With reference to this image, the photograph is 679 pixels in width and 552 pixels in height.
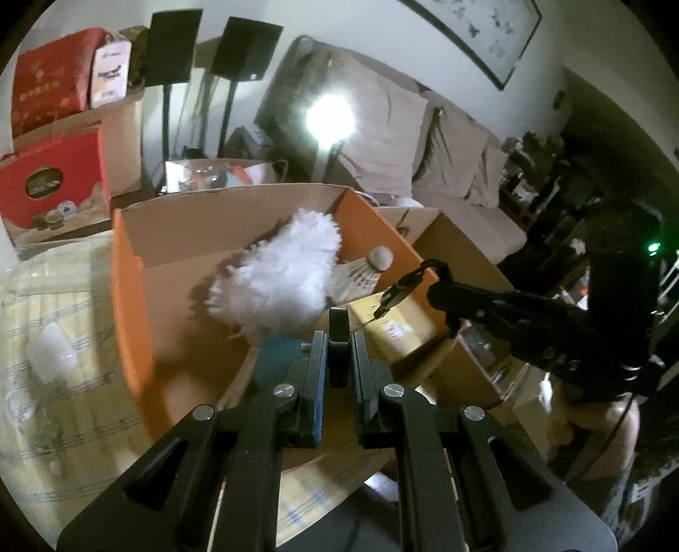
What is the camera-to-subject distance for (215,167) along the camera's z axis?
0.641 m

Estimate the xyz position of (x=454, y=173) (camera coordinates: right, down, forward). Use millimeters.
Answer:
(665, -575, 1322)

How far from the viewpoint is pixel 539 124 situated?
2.042 m

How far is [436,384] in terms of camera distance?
1.005ft

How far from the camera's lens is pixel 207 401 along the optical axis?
0.194 m

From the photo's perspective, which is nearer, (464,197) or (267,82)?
(267,82)

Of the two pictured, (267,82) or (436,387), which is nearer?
(436,387)

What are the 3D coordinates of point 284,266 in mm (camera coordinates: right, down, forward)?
(-49, -7, 242)

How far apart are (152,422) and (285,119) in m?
0.975

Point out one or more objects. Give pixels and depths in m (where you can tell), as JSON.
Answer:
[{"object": "white plastic case", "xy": [51, 353]}, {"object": "blue funnel", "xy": [272, 357], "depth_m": 0.208}, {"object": "white fluffy duster", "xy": [280, 276], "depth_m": 0.236}, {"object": "orange cardboard box", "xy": [127, 306], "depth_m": 0.151}, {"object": "sofa", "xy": [446, 140], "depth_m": 1.175}, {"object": "checked tablecloth", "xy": [55, 425]}]

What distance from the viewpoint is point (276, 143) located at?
0.825 meters

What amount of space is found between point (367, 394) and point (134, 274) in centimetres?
24.6

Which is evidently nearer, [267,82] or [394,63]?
[267,82]

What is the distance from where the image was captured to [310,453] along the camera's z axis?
0.132 m

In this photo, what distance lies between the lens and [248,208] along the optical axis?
28.6 cm

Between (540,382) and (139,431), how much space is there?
2.778 feet

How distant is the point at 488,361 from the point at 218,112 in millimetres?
1163

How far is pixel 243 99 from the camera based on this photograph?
83.1 centimetres
